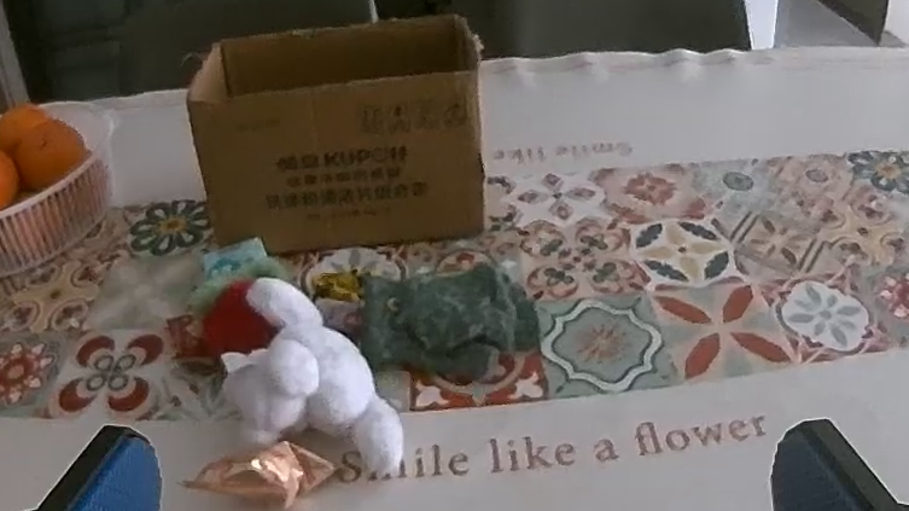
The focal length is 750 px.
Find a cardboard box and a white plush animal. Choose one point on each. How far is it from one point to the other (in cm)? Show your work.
Cardboard box: at (334, 138), depth ≈ 57.1 cm
White plush animal: at (308, 377), depth ≈ 42.6 cm
Difference in the image plane ≈ 15.6 cm
Depth difference = 57.1 − 42.6 = 14.5 cm
Straight-line distance = √(difference in the image plane² + depth difference²) = √(15.6² + 14.5²) = 21.3 cm
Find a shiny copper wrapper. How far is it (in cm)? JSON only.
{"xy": [274, 476], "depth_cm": 39.6}
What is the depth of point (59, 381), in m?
0.510
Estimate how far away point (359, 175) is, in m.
0.592
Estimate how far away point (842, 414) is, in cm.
44.7
